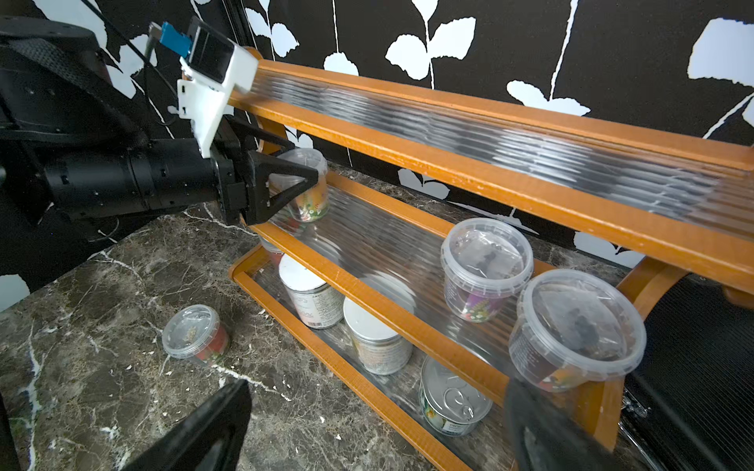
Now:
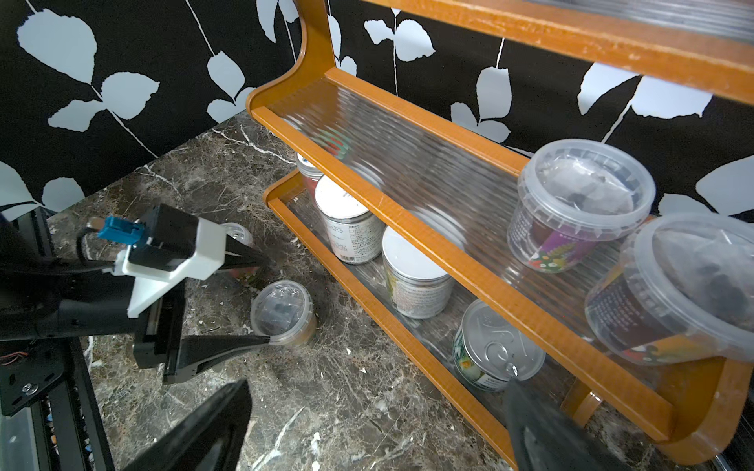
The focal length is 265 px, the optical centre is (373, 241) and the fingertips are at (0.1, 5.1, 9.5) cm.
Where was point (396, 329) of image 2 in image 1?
[366, 389]
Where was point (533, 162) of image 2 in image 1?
[448, 238]
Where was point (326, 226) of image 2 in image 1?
[292, 296]
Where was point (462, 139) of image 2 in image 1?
[405, 213]
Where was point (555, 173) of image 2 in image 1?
[467, 245]
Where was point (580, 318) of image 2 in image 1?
[506, 358]
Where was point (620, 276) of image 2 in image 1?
[520, 324]
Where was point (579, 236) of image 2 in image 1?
[487, 296]
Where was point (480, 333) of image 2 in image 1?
[438, 381]
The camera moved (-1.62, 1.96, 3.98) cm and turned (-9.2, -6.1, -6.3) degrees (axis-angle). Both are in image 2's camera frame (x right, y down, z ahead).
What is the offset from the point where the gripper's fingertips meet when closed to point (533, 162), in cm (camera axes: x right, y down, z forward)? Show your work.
Match in image 1: (448, 238)
Lens distortion: small
With the camera's turn undone = (448, 238) rotated by (9.2, 6.1, 6.3) degrees = (483, 204)
Parallax in x = 483 - 533 = -50 px
Pixels from centre = 483 - 373 = 110 px
Depth = (focal length * move right - pixels from centre * move ahead) / parallax = (265 * (-1.62) - 110 * 3.98) / (-50) = (-429.3 - 437.8) / (-50) = -867.1 / (-50) = 17.3 cm
Right of the camera: about 10.5 cm
Down from the camera: about -4.8 cm
From the fingertips = (right, down, depth) - fingertips = (10.5, -4.8, 17.3) - (0.1, 5.1, 9.5) = (10.4, -9.9, 7.8) cm
Is that point where the fingertips would close? no
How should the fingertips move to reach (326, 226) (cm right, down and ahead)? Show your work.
Match in image 1: (292, 296)
Lens distortion: small, but non-square pixels can throw off triangulation
Estimated depth: about 33.7 cm
Right of the camera = (x - centre x) * depth / focal length = (326 - 373) * 33.7 / 265 = -6.0 cm
Down from the camera = (y - centre y) * depth / focal length = (226 - 241) * 33.7 / 265 = -1.9 cm
From the fingertips = (right, down, depth) - fingertips = (-6.0, -1.9, 33.7) - (0.1, 5.1, 9.5) = (-6.1, -7.0, 24.2) cm
Is that point where the fingertips would close? no
